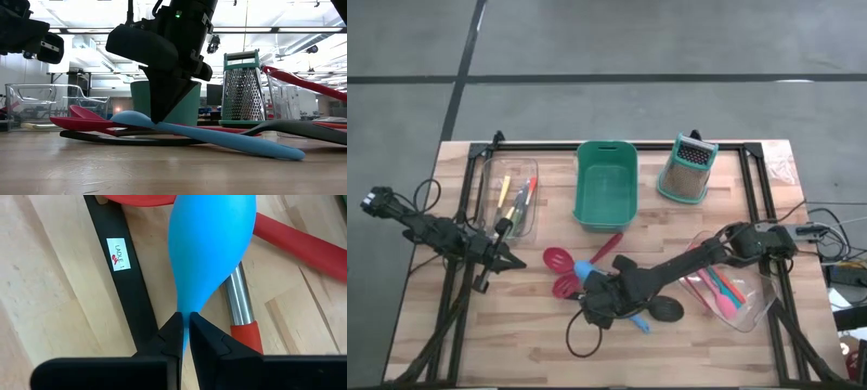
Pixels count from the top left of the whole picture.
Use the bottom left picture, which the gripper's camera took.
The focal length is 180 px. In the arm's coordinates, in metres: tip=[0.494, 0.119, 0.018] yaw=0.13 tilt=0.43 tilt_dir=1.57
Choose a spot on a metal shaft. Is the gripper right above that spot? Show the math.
Metal shaft: pixel (238, 303)
Spot straight below the gripper: (184, 318)
Offset right in the image ≈ 0.038 m
Offset up in the image ≈ 0.012 m
Image right, in the arm's axes = (cos(yaw), sin(yaw)) = (cos(0.13), sin(0.13)) = (0.992, 0.130)
Image up, in the arm's axes = (-sin(yaw), cos(yaw)) = (-0.130, 0.992)
Move = offset right × image right + offset up × image up = 0.038 × (0.992, 0.130) + 0.012 × (-0.130, 0.992) = (0.036, 0.017) m
Goal = tip + move = (0.494, 0.119) + (0.036, 0.017) = (0.530, 0.136) m
Distance to move = √(0.036² + 0.017²) = 0.040 m
Lined up (within 0.02 m)? 0.040 ≥ 0.02, so no
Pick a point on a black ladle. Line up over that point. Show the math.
Black ladle: pixel (122, 276)
Spot straight below the gripper: (184, 318)
Offset right in the image ≈ -0.045 m
Offset up in the image ≈ 0.031 m
Image right, in the arm's axes = (cos(yaw), sin(yaw)) = (cos(0.13), sin(0.13)) = (0.992, 0.130)
Image up, in the arm's axes = (-sin(yaw), cos(yaw)) = (-0.130, 0.992)
Move = offset right × image right + offset up × image up = -0.045 × (0.992, 0.130) + 0.031 × (-0.130, 0.992) = (-0.049, 0.025) m
Goal = tip + move = (0.494, 0.119) + (-0.049, 0.025) = (0.445, 0.144) m
Distance to move = √((-0.049)² + 0.025²) = 0.055 m
Already lined up (within 0.02 m)? 0.055 ≥ 0.02, so no
